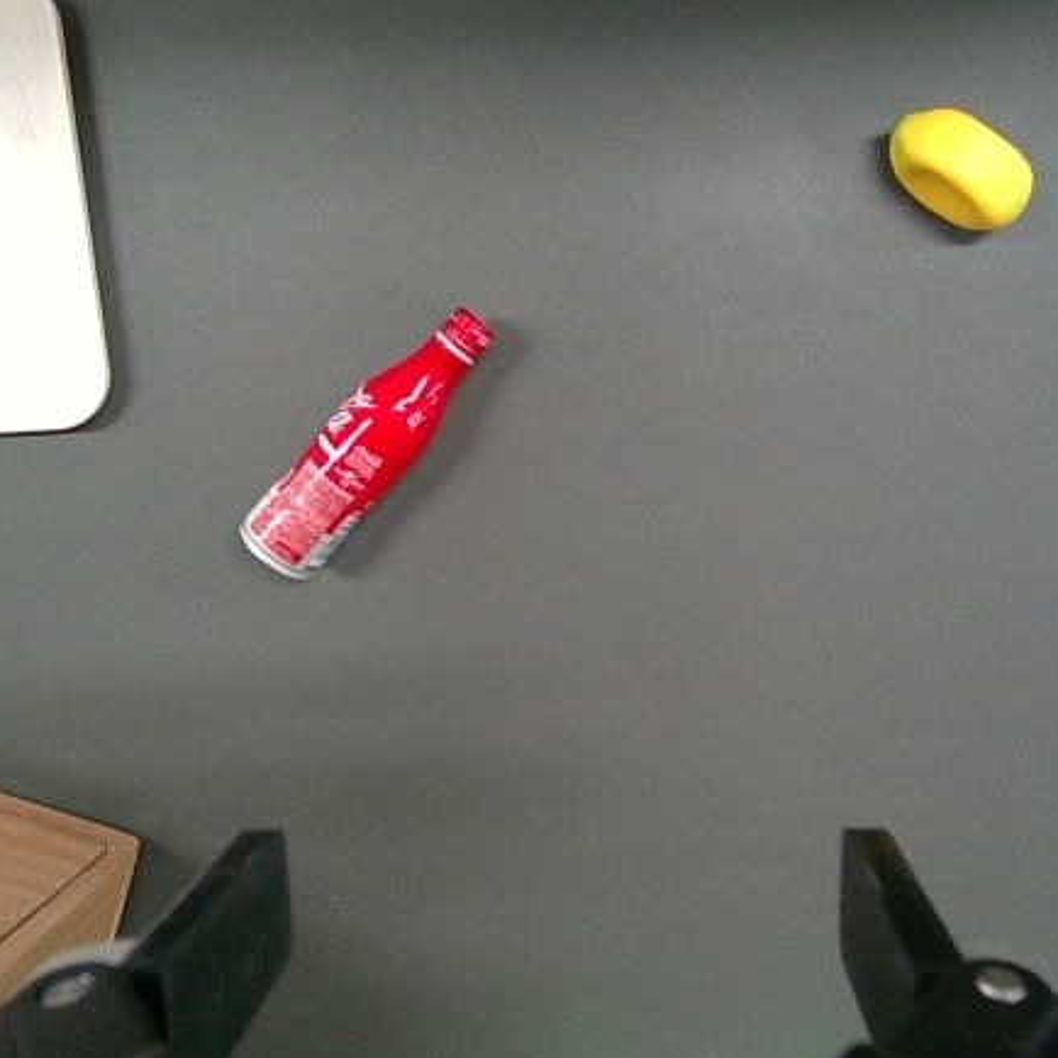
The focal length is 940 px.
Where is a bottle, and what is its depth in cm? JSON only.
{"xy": [383, 427], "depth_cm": 53.4}
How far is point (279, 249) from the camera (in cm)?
56.6
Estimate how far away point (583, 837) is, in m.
0.618
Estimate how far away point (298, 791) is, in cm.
61.3
